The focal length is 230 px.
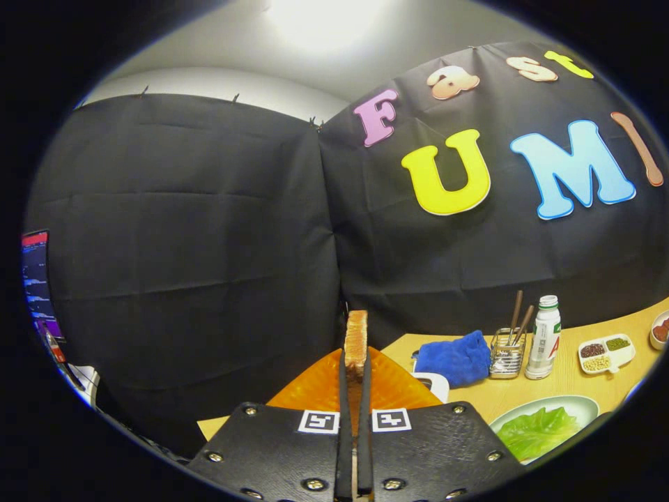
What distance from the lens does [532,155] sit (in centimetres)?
39.9

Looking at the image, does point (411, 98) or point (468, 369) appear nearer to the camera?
point (468, 369)

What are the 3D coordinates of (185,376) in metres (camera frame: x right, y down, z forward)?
(-0.517, 0.460, 0.519)

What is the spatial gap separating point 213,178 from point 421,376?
904mm

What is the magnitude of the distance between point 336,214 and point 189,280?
0.726m

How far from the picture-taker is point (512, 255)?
19.52 inches

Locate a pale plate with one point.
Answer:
[577, 402]

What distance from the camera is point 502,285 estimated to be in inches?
20.52

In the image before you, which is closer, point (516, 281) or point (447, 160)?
point (516, 281)

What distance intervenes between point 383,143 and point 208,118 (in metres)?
0.792

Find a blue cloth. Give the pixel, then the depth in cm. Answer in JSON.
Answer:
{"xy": [456, 357], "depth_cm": 38.2}

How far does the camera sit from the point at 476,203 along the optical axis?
0.577m

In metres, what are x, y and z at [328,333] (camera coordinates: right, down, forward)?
(-0.033, 0.420, 0.956)

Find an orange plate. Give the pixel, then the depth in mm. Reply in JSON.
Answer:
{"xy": [317, 388], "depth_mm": 88}

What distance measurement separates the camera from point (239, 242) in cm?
77.7

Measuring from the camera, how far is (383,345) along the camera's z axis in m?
0.901

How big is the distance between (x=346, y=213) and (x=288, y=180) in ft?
1.041

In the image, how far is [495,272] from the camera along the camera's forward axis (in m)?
0.538

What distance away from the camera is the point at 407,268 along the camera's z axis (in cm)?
79.2

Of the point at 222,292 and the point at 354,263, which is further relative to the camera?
the point at 354,263

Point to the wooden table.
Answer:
(630, 380)
